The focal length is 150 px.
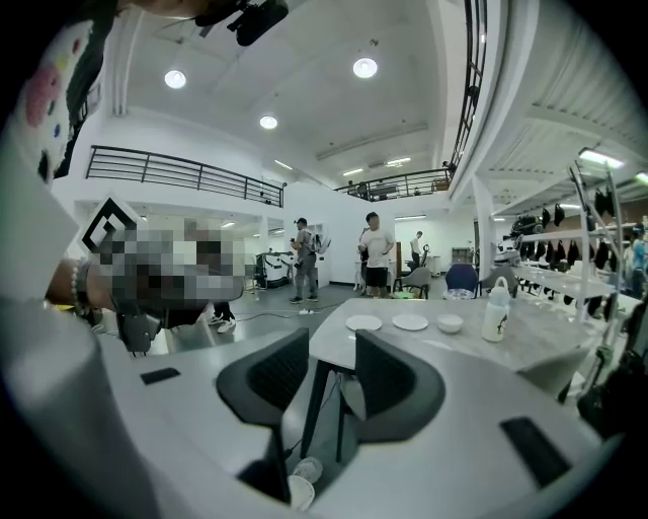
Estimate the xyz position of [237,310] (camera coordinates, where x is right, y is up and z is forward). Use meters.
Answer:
(-1.695, -1.038, 2.474)

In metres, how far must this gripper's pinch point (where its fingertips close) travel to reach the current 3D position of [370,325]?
0.561

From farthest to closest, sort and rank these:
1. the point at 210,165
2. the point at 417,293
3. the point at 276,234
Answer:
1. the point at 276,234
2. the point at 210,165
3. the point at 417,293

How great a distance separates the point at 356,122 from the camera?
4.853m

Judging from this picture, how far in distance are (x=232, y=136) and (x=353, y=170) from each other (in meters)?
6.200

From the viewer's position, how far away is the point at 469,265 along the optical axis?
161.8 centimetres

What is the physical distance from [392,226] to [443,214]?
9.319 feet

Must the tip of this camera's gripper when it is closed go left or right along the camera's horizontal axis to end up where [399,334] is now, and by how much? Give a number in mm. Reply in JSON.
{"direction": "right", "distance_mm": 270}

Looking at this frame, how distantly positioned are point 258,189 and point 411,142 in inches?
275.82

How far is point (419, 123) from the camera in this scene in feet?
14.778

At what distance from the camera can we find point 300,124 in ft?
15.678

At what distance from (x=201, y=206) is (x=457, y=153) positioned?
696.9 centimetres

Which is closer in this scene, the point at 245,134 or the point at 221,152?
the point at 221,152

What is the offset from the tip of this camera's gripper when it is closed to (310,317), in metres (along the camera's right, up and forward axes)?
(-0.291, -0.934, 2.157)

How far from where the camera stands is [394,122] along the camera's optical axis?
4.672 m

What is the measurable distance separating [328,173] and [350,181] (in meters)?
2.261

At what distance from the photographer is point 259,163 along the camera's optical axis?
5.043 meters

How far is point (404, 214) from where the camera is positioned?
207.40 inches

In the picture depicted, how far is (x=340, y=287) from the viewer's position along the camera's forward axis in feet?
13.427

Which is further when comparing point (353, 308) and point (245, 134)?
point (245, 134)

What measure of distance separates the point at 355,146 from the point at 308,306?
7.103 metres

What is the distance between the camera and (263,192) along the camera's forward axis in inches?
212.63

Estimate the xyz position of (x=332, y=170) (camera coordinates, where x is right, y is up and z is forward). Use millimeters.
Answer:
(176, 4807, 8167)

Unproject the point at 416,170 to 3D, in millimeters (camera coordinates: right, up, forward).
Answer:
(4675, 4484, 6977)

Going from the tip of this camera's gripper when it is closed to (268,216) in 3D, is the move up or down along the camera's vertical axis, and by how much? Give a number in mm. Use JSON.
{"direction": "up", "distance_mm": 1342}

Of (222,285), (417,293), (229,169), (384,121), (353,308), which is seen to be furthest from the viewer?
(384,121)

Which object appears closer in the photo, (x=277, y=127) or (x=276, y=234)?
(x=277, y=127)
